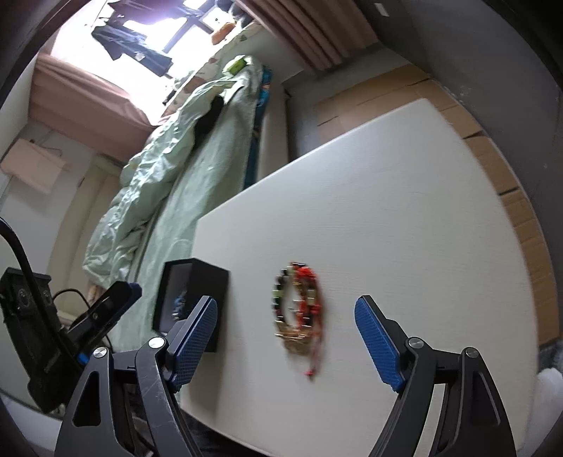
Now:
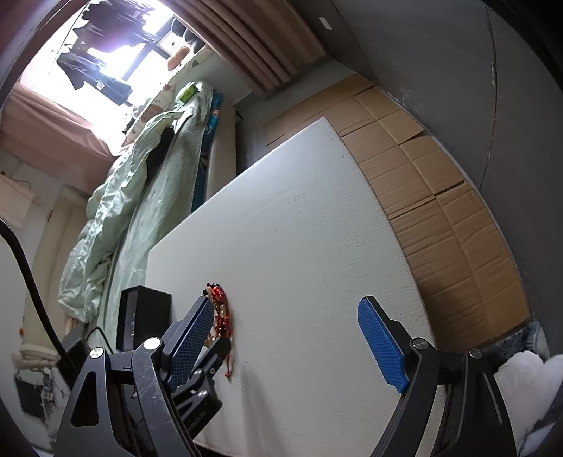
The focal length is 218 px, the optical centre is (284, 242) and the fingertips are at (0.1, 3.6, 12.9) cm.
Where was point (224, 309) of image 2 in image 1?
[315, 295]
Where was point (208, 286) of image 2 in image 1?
[291, 265]
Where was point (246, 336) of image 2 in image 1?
[339, 330]
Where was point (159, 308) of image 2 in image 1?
[214, 285]
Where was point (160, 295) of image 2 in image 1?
[216, 271]
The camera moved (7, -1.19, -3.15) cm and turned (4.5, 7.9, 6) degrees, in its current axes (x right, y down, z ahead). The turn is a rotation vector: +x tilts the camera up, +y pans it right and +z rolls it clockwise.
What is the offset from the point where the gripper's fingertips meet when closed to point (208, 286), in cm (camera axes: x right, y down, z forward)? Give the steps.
Match in image 1: (291, 265)
Lens distortion: too large to triangulate
Depth ≈ 23.6 cm
Right of the camera ≈ -8.8 cm
Down from the camera ≈ 5.1 cm
From the fingertips = (right, down, depth) − fingertips = (-8.8, 5.1, 23.6) − (0.1, 3.6, 12.9) = (-8.9, 1.5, 10.7) cm
Between the fingers? no
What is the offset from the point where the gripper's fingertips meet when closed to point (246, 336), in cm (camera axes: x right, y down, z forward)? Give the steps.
Match in image 1: (339, 330)
Lens distortion: too large to triangulate
Depth ≈ 19.2 cm
Right of the camera ≈ -3.6 cm
Down from the camera ≈ 9.1 cm
From the fingertips = (right, down, depth) − fingertips = (-3.6, 9.1, 19.2) − (0.1, 3.6, 12.9) = (-3.7, 5.5, 6.3) cm
Between the fingers? no
